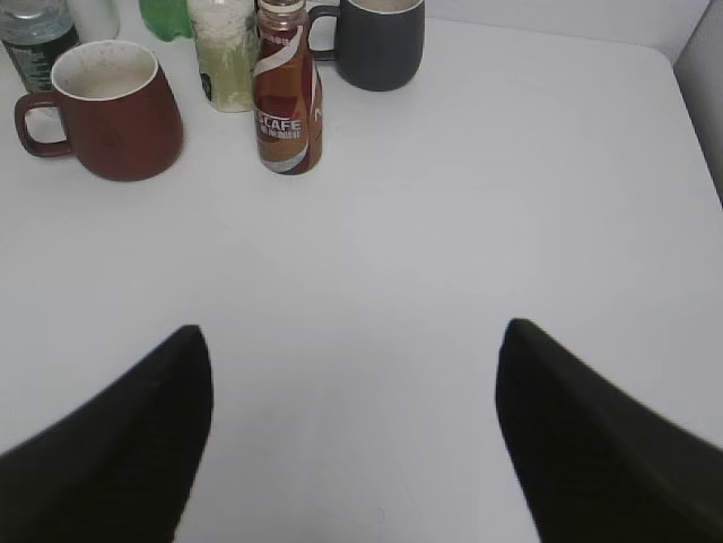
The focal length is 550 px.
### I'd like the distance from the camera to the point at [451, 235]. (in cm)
44.5 centimetres.

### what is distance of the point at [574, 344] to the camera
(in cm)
39.3 centimetres.

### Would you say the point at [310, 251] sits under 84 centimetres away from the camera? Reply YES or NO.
YES.

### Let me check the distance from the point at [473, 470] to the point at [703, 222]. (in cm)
30.3 centimetres.

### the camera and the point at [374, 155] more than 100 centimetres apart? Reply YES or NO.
NO.

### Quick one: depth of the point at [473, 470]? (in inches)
13.3 inches.

